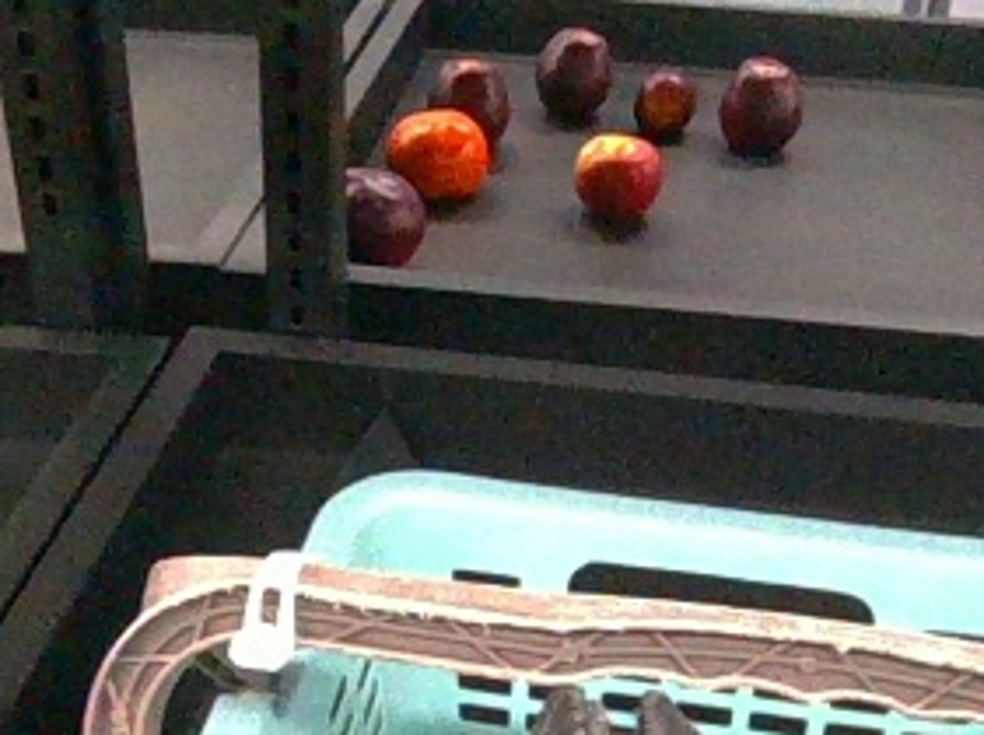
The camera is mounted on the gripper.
Prompt: What distance separates the apple seen at (614,169) from the camera, in cm?
Response: 117.6

Prompt: Check whether the width of the apple seen at (614,169) is under 20 cm. (Y/N)
Response: Y.

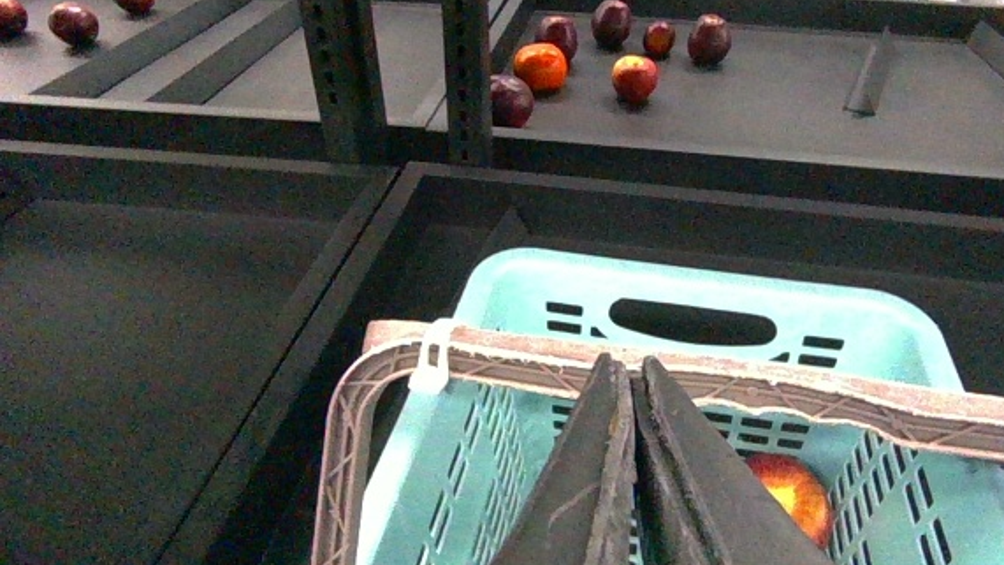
Prompt: What distance separates the basket seen at (939,535) from the camera, in cm?
Response: 34.7

